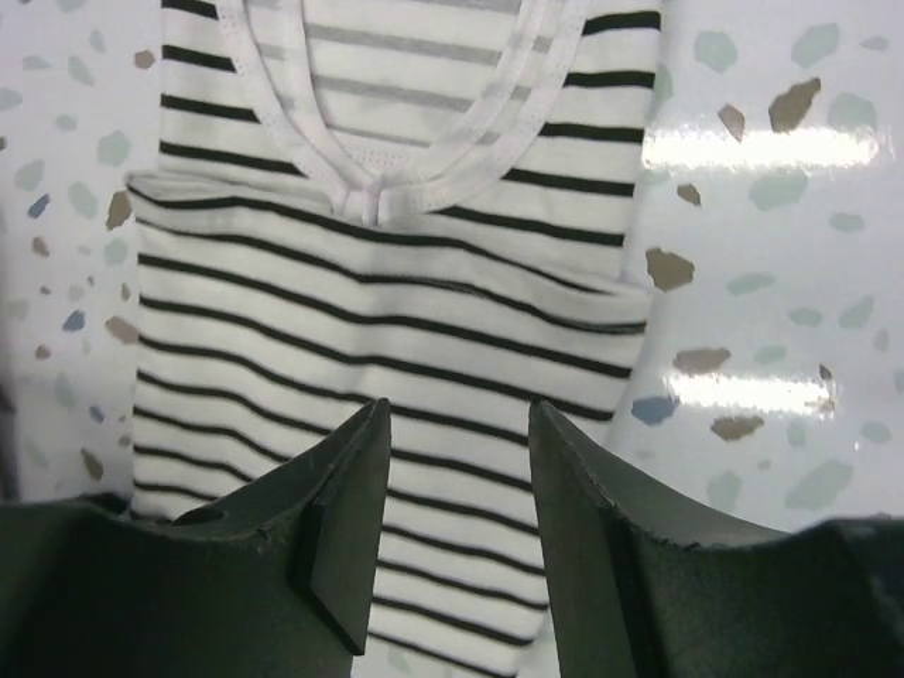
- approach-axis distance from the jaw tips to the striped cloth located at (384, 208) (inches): 4.4
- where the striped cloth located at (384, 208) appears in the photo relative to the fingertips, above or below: above
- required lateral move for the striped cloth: left
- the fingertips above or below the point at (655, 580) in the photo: above
